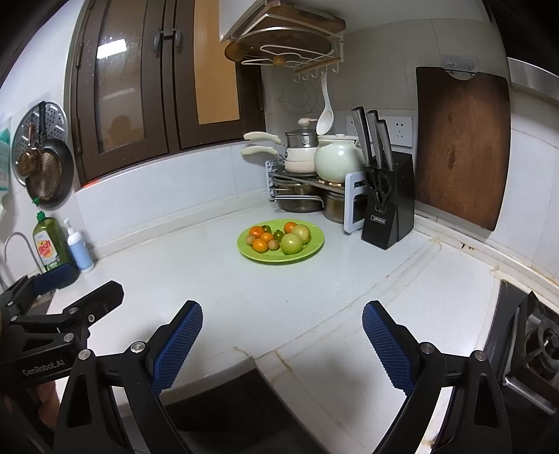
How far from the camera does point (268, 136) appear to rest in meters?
0.668

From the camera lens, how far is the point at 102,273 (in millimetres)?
473

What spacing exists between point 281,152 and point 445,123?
1.905 feet

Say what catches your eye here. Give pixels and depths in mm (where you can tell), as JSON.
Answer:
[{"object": "green plate", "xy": [307, 253], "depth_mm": 476}, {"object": "stove", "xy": [534, 335]}]

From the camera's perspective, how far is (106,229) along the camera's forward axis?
0.552m

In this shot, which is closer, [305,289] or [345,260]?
[305,289]

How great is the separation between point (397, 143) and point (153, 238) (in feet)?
2.758

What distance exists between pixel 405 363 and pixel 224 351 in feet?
0.935

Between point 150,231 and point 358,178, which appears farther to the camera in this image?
point 150,231

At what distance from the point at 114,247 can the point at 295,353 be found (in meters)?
0.680

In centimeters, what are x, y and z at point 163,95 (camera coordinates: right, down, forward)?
(-41.8, -50.7, 54.3)

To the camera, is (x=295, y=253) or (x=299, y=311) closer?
(x=299, y=311)

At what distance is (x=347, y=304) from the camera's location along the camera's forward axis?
354 millimetres

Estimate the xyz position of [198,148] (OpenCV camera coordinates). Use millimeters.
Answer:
(-313, -337, 704)

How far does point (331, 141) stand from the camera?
19.71 inches

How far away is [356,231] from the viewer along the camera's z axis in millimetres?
587

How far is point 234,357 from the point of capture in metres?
0.274

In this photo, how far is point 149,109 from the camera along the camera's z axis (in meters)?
0.539
